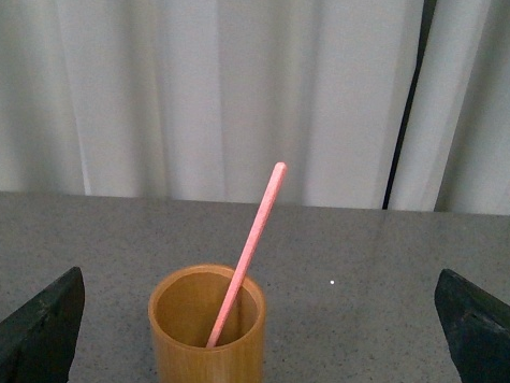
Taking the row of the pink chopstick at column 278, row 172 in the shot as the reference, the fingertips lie below it.
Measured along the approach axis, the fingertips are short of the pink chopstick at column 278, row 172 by 181 mm.
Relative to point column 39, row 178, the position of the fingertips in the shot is lower.
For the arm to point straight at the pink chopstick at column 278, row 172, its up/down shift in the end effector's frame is 70 mm down.
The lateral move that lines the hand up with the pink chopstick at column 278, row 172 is 34 mm to the right.
